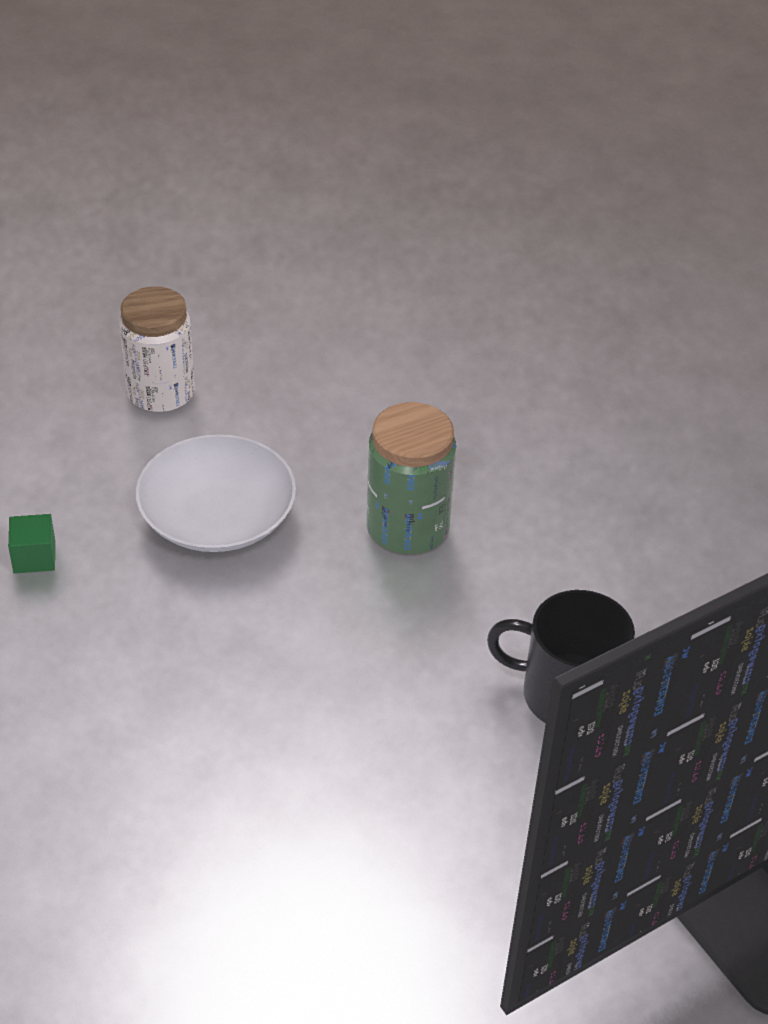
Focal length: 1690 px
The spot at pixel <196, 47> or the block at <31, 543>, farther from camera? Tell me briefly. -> The spot at pixel <196, 47>, it's more distant.
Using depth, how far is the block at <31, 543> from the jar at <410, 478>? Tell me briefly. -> 0.35 m
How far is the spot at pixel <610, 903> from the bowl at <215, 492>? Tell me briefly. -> It's about 0.64 m.
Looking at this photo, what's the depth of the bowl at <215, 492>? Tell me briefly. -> Approximately 1.62 m.
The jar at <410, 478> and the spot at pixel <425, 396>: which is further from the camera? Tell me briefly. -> I think the spot at pixel <425, 396>.
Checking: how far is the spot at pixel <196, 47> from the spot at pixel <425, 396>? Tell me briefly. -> Straight line: 0.73 m.
